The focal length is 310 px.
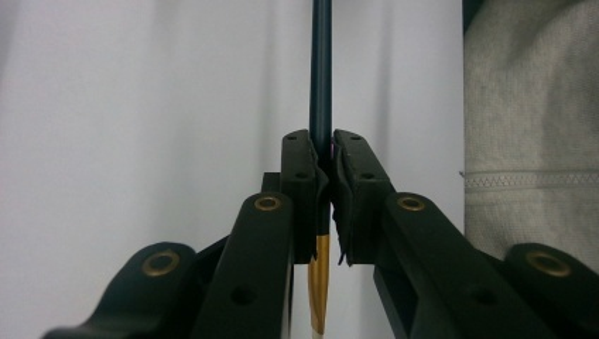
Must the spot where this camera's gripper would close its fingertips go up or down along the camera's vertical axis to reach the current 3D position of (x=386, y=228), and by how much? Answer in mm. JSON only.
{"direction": "down", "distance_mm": 19}

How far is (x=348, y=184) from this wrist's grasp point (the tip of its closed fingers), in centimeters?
2.5

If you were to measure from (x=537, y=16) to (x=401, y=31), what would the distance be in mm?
95

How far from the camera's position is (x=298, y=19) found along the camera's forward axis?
0.631 ft

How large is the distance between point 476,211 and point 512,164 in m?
0.04

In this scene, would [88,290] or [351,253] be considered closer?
[351,253]

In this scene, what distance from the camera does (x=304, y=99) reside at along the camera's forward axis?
7.23 inches

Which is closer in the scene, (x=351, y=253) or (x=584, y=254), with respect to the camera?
(x=351, y=253)

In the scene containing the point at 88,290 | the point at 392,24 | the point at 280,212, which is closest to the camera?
the point at 280,212

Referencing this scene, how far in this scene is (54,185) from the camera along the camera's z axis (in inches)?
6.95

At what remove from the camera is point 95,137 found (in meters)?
0.18

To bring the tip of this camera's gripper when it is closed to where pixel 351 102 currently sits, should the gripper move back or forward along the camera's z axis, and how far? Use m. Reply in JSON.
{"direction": "forward", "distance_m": 0.075}

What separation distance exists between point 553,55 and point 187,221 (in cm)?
24.8

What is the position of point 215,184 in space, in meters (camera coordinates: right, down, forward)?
(-0.048, 0.008, 0.176)

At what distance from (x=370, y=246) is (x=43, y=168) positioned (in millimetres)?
195

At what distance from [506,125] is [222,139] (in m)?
0.18

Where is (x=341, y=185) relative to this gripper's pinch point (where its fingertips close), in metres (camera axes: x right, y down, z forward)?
(0.007, 0.009, -0.019)

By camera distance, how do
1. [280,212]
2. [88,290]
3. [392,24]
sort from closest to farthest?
[280,212]
[88,290]
[392,24]

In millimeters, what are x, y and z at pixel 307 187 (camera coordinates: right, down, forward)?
(2, 5, 80)

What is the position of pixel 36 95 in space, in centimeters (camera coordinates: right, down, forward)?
(-16.1, -4.5, 18.6)

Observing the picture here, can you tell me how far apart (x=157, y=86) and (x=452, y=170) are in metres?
0.18

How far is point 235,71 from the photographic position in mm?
187

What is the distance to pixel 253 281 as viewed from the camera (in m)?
0.05

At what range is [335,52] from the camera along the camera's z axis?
18.8 cm

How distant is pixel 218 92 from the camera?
18.5 centimetres

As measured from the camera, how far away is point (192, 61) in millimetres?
188
